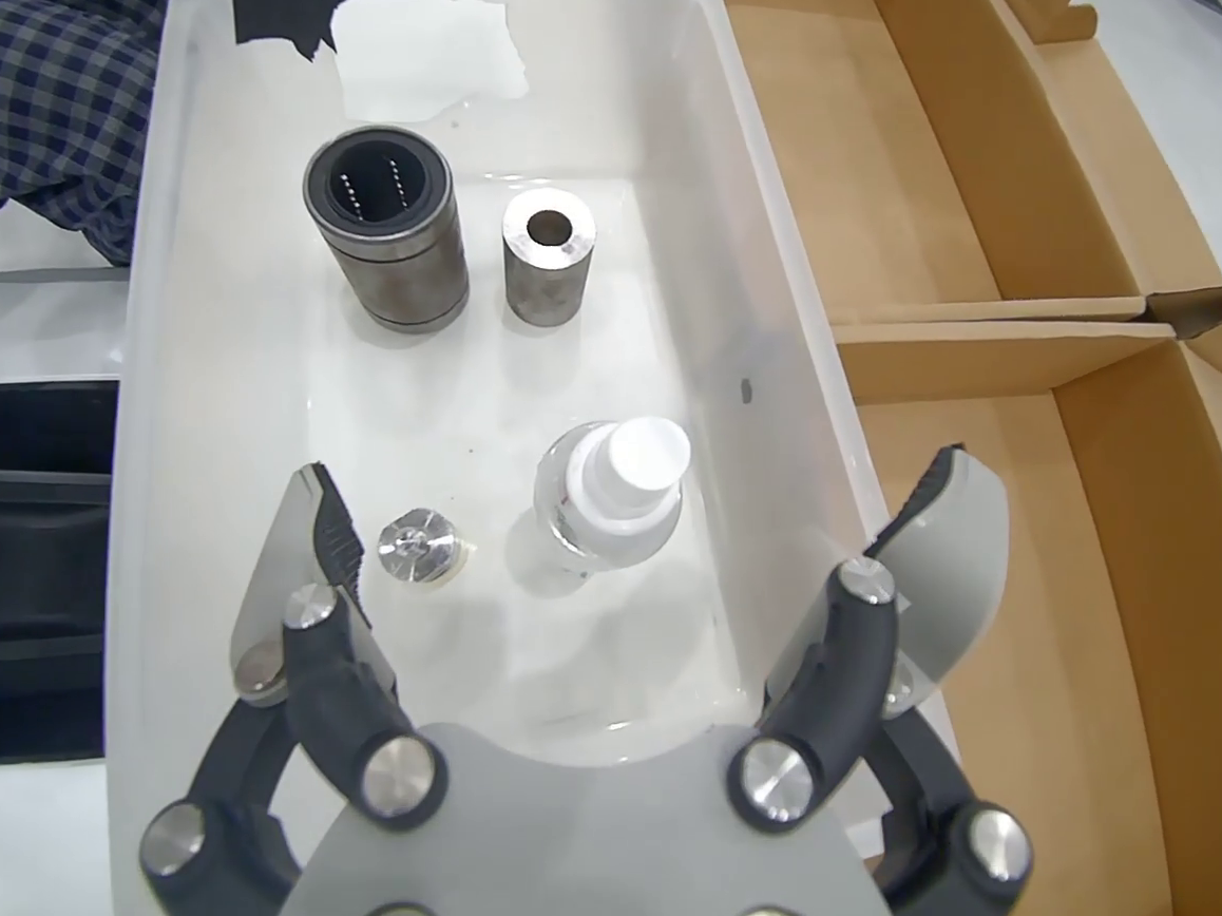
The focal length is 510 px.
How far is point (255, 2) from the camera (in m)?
0.165
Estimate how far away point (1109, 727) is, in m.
0.231
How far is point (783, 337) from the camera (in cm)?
16.5
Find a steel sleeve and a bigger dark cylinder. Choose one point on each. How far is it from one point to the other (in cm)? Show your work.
Steel sleeve: at (552, 259), depth ≈ 20.0 cm
Bigger dark cylinder: at (384, 231), depth ≈ 17.0 cm
Offset across the image ≈ 5.4 cm
Depth offset = 20.0 - 17.0 = 3.0 cm
Straight-line distance = √(offset across the image² + depth offset²) = √(5.4² + 3.0²) = 6.2 cm
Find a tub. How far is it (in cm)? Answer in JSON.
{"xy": [786, 243], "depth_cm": 16.1}
